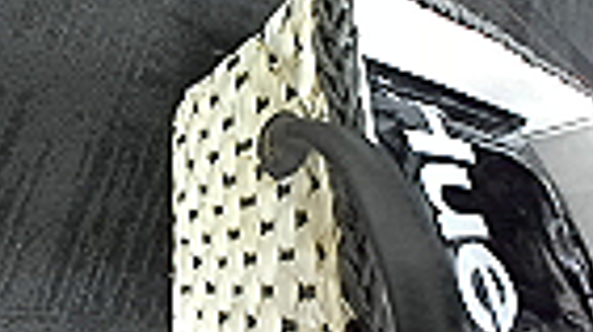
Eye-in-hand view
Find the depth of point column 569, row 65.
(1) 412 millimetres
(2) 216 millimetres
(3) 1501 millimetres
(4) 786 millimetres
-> 4
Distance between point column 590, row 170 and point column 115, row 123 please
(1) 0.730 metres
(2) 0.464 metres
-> 2
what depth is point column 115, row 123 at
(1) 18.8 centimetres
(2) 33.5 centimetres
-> 2
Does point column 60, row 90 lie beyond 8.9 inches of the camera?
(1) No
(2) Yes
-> 2
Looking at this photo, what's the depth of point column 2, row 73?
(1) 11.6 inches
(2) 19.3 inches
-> 1
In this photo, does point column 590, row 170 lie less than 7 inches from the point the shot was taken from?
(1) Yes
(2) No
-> 2
